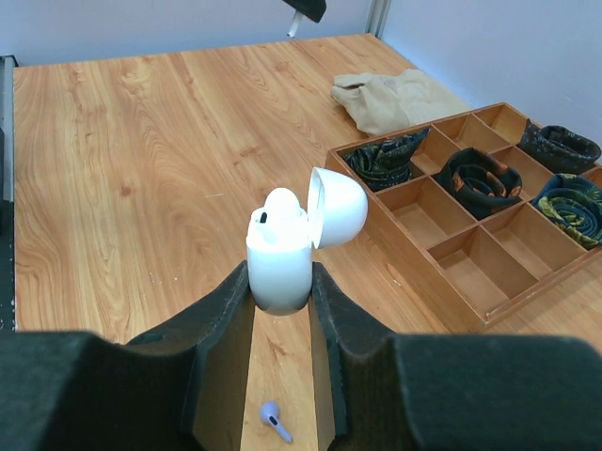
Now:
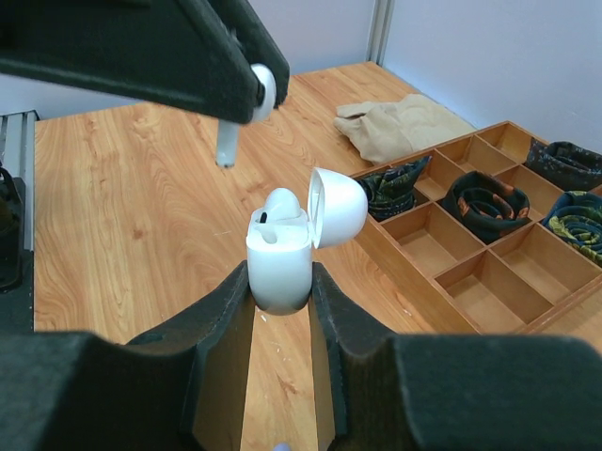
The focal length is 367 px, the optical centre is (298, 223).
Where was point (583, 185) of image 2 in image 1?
[573, 169]
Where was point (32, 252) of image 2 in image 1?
[12, 203]
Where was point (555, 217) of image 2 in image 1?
[545, 198]
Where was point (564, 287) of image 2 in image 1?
[547, 266]
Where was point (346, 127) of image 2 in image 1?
[344, 97]
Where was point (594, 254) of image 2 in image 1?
[580, 235]
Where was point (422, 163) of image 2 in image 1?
[421, 136]
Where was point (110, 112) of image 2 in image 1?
[96, 64]
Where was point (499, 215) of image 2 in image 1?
[491, 193]
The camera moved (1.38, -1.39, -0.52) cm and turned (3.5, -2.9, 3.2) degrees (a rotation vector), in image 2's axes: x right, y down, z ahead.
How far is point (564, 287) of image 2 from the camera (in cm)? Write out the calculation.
In image 1: (547, 266)
Lens distortion: small
With the camera's turn undone = (547, 266) rotated by (-3.5, 2.9, -3.2) degrees = (580, 276)
Disparity in x = 580 - 564 = 16 px
Pixels from centre = 580 - 298 = 282 px
Depth = (focal length * move right - pixels from centre * move ahead) / disparity = (367 * 1.38 - 282 * (-0.52)) / 16 = (506.46 - (-146.64)) / 16 = 653.1 / 16 = 40.8 cm
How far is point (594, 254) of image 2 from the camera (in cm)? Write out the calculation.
In image 1: (580, 235)
Lens distortion: small
With the camera's turn undone = (580, 235) rotated by (-3.5, 2.9, -3.2) degrees = (612, 241)
Disparity in x = 612 - 594 = 18 px
Pixels from centre = 612 - 298 = 314 px
Depth = (focal length * move right - pixels from centre * move ahead) / disparity = (367 * 1.38 - 314 * (-0.52)) / 18 = (506.46 - (-163.28)) / 18 = 669.74 / 18 = 37.2 cm
